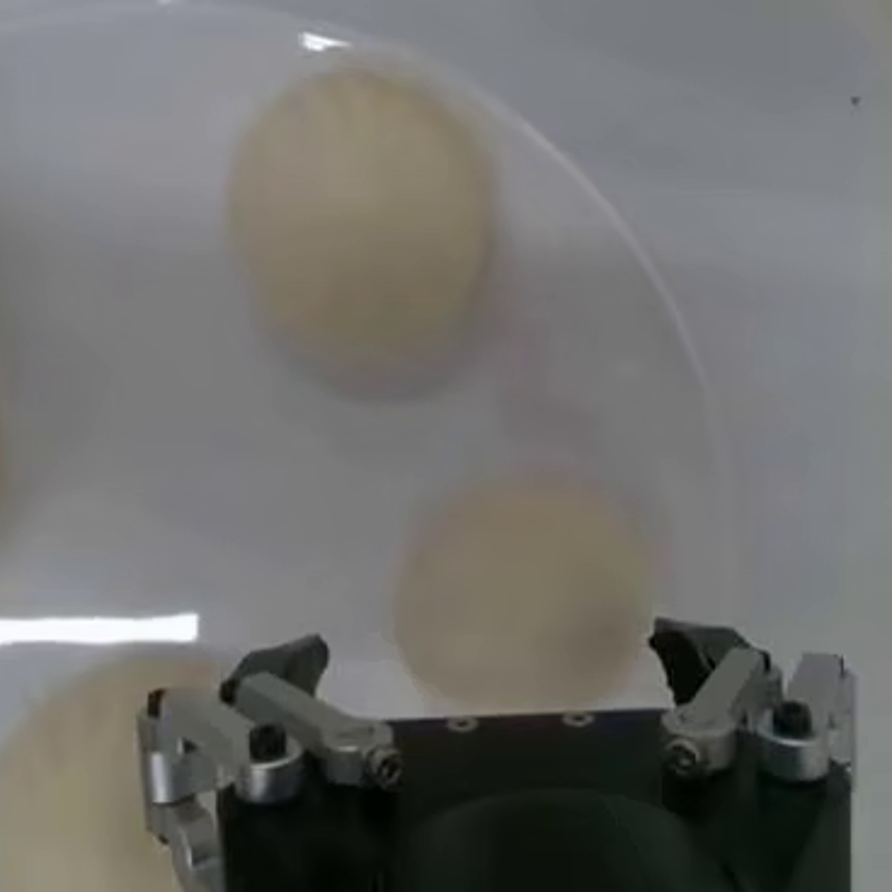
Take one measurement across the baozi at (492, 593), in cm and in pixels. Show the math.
Real span ~ 8.8 cm
Edges: (396, 593), (650, 593)
Span in the image = 650 - 396 = 254 px
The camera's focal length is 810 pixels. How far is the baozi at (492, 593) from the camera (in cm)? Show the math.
Distance from the camera = focal length * real span / span in the image = 810 * 8.8 / 254 = 28.1 cm
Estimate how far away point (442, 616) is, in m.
0.266
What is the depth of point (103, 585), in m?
0.247
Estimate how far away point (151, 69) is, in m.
0.241
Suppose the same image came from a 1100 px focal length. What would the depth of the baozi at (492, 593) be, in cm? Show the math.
Distance from the camera = focal length * real span / span in the image = 1100 * 8.8 / 254 = 38.1 cm
